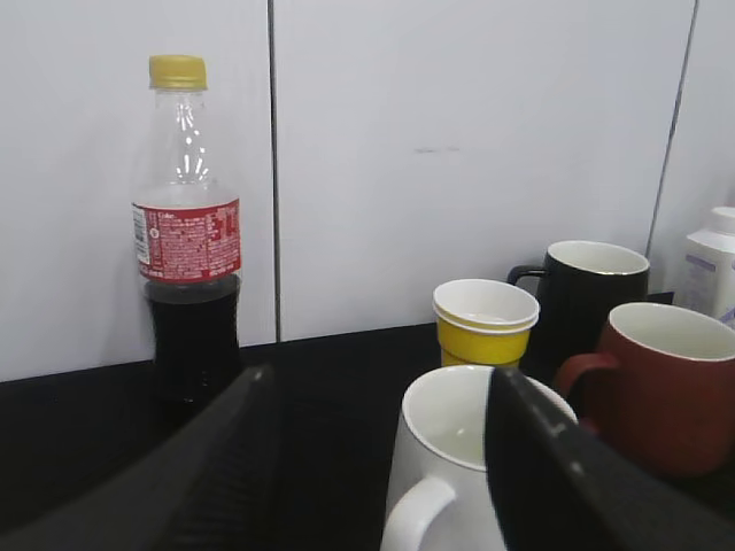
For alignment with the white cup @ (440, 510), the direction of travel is right.
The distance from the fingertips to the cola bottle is 23.9 cm.
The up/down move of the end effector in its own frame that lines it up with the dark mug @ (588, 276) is 9.7 cm down.
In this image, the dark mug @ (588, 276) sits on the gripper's right.
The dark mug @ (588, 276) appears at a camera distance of 44.2 cm.
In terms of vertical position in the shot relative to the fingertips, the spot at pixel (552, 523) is further down.
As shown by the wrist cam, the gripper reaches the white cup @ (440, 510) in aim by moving down.
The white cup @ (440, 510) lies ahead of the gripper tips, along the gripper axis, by 7.5 cm.
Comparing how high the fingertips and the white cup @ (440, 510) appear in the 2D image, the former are higher.
